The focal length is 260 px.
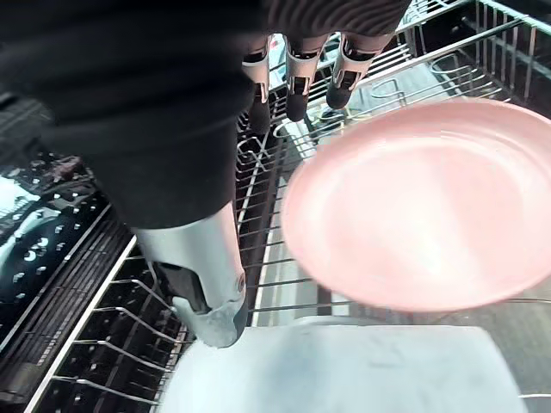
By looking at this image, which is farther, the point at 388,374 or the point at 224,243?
the point at 388,374

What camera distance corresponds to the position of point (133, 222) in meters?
0.067

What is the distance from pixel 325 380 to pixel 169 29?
157 mm

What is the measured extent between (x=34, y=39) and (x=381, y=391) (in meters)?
0.172

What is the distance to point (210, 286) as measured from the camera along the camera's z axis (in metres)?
0.079

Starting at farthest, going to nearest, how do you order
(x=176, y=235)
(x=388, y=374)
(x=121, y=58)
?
(x=388, y=374) > (x=176, y=235) > (x=121, y=58)

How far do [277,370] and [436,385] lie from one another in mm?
80

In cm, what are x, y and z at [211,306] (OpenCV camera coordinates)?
(-1.8, 2.9, 8.3)

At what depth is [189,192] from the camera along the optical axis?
0.207 ft

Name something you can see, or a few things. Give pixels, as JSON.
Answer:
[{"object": "cup", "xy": [344, 371]}, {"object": "pink plate", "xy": [430, 207]}]

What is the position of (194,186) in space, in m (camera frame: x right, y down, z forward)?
(-0.018, -0.007, 0.063)

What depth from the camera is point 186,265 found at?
74mm

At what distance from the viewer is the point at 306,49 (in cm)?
13.9

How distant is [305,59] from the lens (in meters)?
0.148

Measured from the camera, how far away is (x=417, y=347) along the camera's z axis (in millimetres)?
143

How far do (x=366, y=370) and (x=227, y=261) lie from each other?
0.110 metres

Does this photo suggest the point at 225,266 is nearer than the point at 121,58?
No

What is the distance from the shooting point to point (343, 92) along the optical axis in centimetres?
18.2
